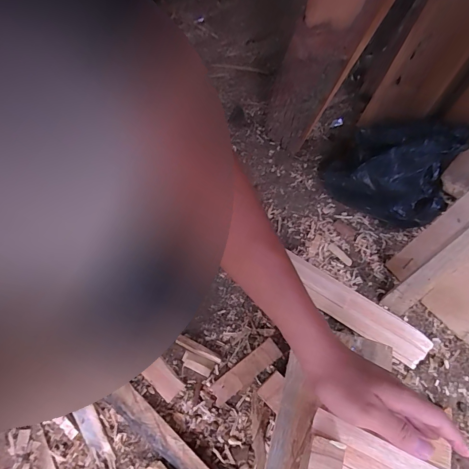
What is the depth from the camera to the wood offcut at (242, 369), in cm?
49.1
